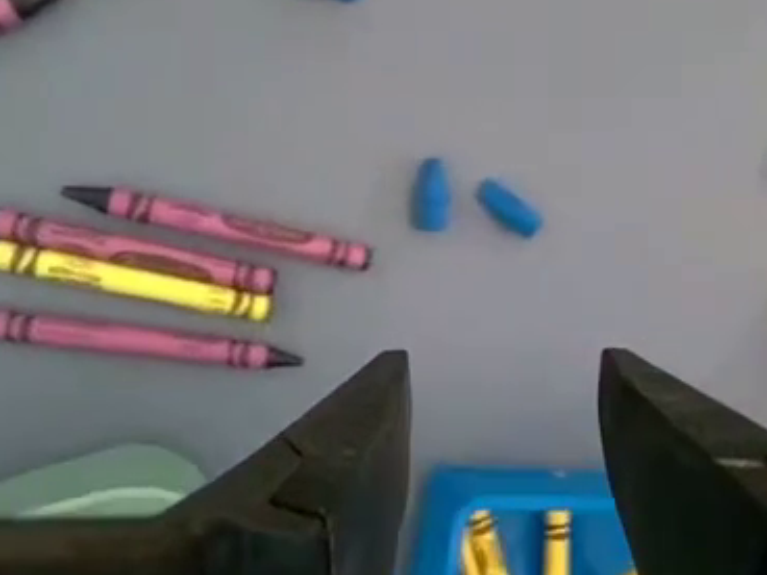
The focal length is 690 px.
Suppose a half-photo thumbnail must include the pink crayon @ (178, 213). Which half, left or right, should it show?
Left.
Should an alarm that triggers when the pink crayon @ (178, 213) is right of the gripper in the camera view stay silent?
Yes.
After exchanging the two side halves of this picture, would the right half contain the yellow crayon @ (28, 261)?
Yes.
